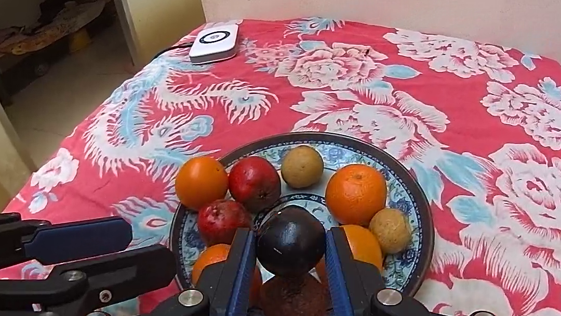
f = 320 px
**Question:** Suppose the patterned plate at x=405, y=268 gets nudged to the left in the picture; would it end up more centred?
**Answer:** yes

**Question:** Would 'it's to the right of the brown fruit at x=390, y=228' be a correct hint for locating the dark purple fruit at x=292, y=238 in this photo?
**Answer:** no

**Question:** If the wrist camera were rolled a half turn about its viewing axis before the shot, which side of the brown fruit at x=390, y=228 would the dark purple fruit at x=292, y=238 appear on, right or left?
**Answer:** right

